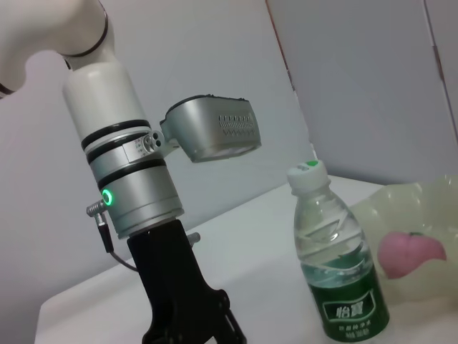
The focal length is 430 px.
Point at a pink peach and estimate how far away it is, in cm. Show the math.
Pixel: (409, 252)
Endpoints: (379, 261), (435, 239)
Apparent size = √((435 − 379)² + (261 − 239)²) = 60 px
True size ≈ 6.0 cm
Distance from the camera = focal length × true size / apparent size = 430 × 6.0 / 60 = 43.0 cm
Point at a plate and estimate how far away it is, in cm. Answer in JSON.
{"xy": [429, 208], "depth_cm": 54.2}
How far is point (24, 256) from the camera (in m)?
0.800
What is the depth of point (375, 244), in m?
0.523
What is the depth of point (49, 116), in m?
0.780
